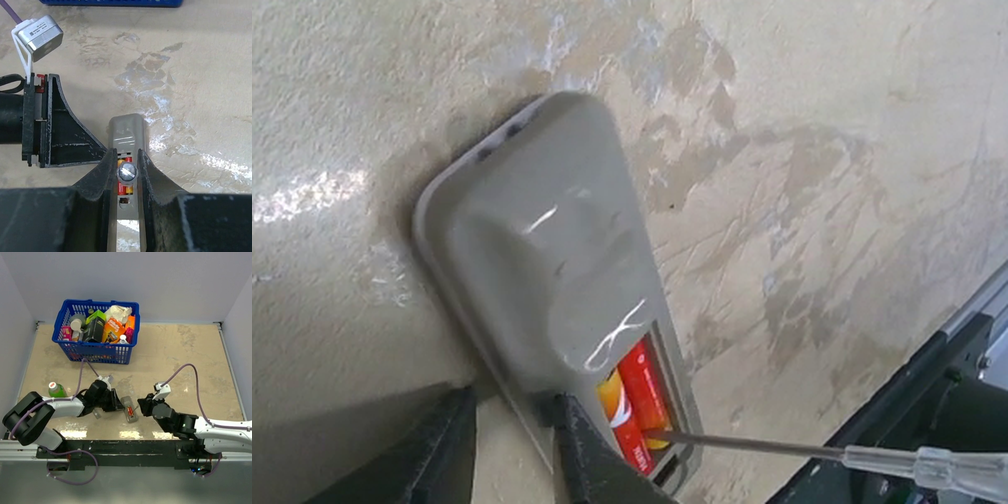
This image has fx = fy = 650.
Query: Am I, at my fingertips, closer than 2 inches to the red-orange batteries @ <634, 400>?
[A] No [B] Yes
Result: [B] Yes
